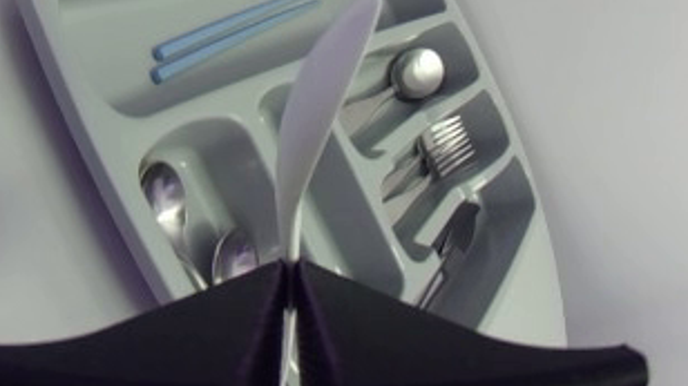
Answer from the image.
the point at [374, 217] observed depth ... 263mm
the point at [481, 72] distance from viewpoint ... 430mm
lens-to-point at [463, 259] distance ... 405mm
nearer the camera, the point at [669, 204] or the point at [409, 7] ... The point at [409, 7]
the point at [588, 128] z distance from camera ... 635mm
the point at [409, 7] ↔ the point at [463, 259] distance ... 225mm
sensor-to-point at [633, 280] distance ... 680mm
range the point at [481, 72] to the point at [633, 280] ... 474mm
